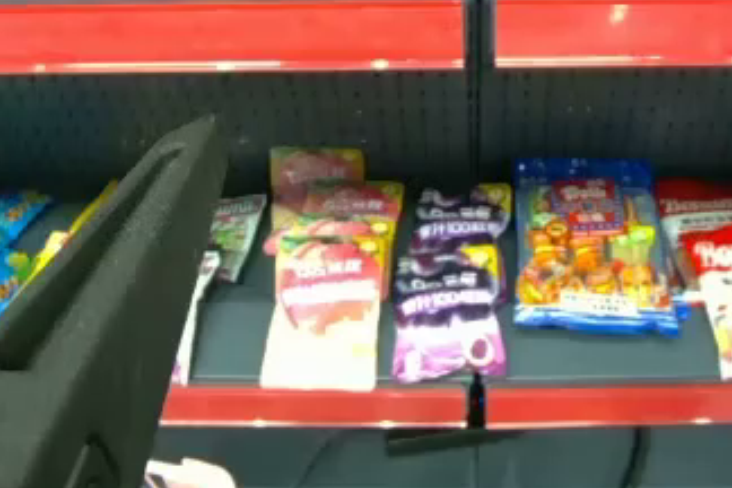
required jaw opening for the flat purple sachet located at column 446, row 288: 11 centimetres
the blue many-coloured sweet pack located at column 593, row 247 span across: 15 centimetres
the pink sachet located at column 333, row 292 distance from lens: 73 centimetres
